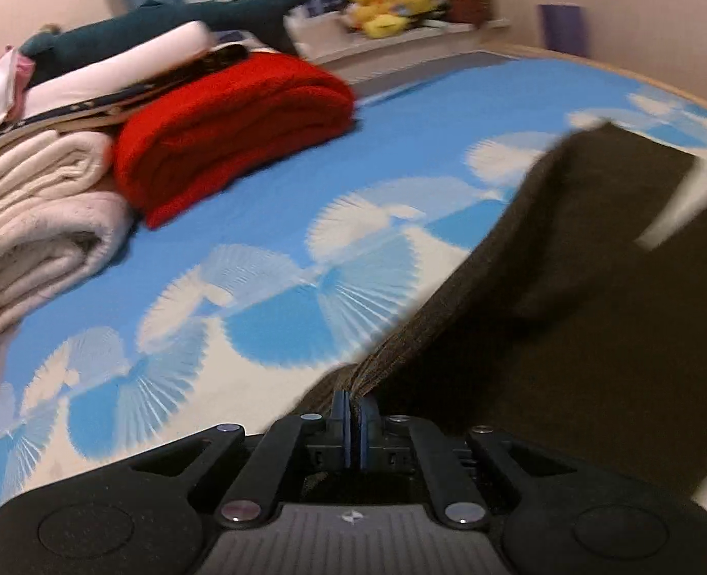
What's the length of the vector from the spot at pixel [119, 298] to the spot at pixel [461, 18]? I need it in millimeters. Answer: 1601
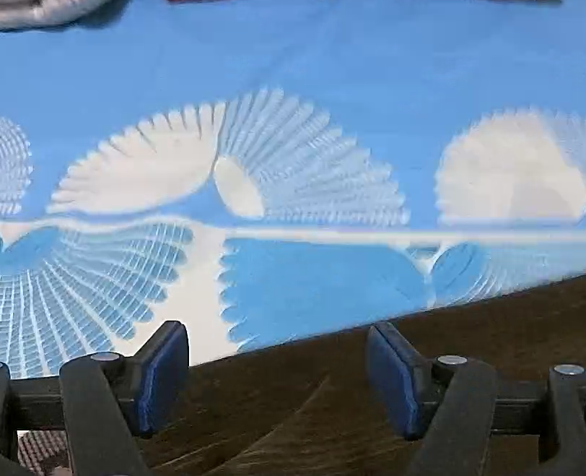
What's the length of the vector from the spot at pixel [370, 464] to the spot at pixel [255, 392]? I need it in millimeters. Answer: 67
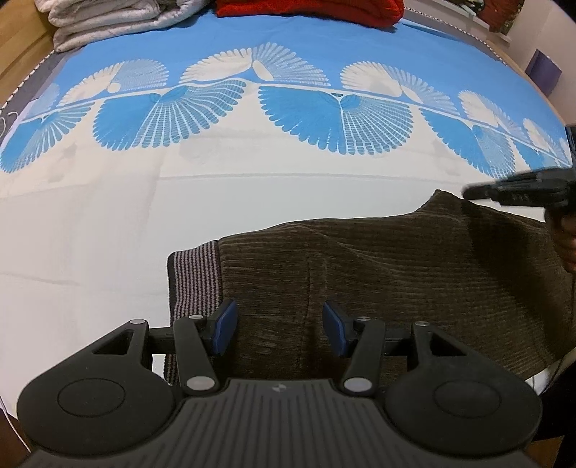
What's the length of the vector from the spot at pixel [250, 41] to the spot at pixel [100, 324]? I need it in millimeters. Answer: 606
